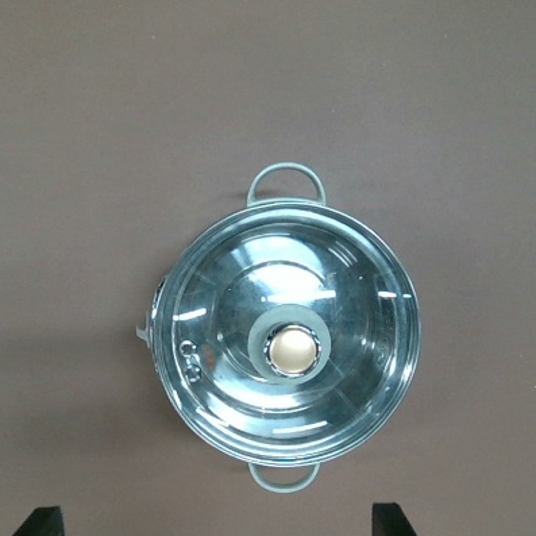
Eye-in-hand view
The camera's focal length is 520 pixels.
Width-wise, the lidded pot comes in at 24.1 cm.
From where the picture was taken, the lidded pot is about 41.9 cm away.
